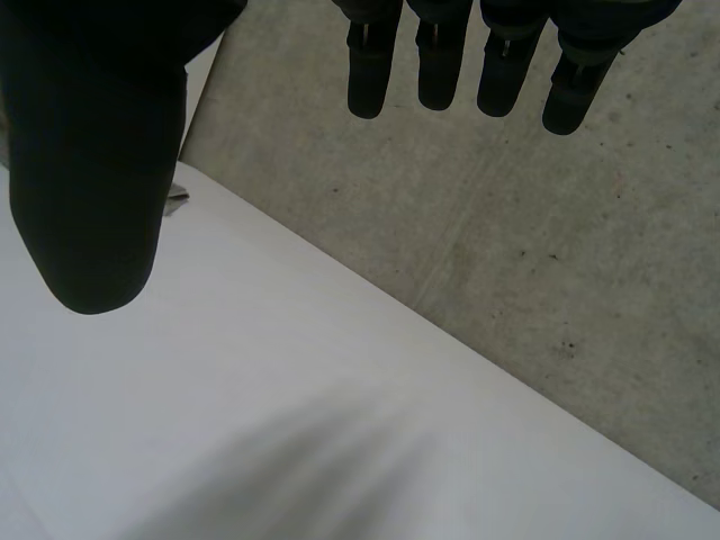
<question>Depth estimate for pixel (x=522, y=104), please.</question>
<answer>Roughly 59.4 centimetres</answer>
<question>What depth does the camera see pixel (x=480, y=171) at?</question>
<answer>Roughly 62.7 centimetres</answer>
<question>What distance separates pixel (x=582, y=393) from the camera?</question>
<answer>Roughly 57.8 centimetres</answer>
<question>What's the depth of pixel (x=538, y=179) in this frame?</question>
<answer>Roughly 59.2 centimetres</answer>
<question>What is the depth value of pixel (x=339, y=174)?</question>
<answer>Roughly 73.5 centimetres</answer>
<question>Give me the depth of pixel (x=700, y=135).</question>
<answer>Roughly 50.8 centimetres</answer>
